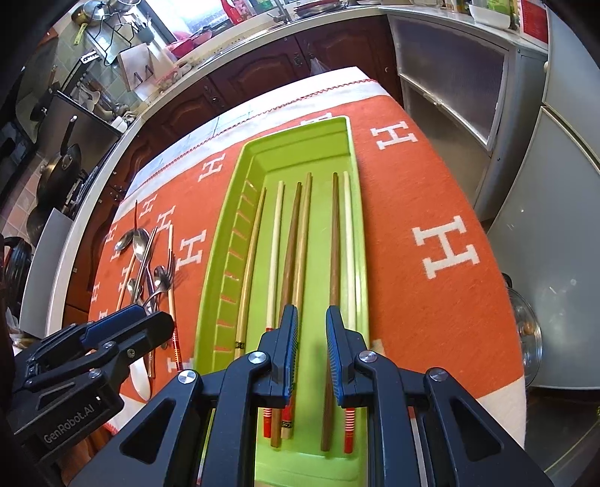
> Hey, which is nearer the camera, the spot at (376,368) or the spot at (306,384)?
Pretty sure it's the spot at (376,368).
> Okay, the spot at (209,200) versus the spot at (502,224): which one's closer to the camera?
Looks like the spot at (209,200).
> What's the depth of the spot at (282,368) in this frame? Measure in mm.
It's roughly 75 millimeters from the lens.
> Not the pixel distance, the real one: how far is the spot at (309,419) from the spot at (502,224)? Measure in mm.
Around 729 millimeters.
